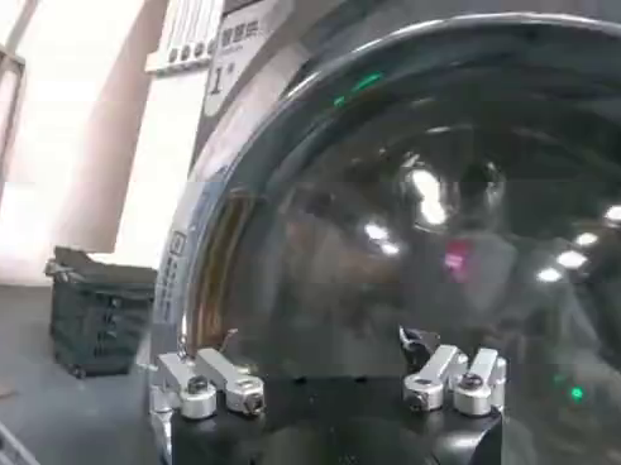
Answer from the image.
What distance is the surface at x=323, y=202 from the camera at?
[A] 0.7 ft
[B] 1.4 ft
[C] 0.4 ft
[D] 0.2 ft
[B]
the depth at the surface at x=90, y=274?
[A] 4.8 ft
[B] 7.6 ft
[A]
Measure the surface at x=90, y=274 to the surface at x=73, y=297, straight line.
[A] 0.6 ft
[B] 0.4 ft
[B]
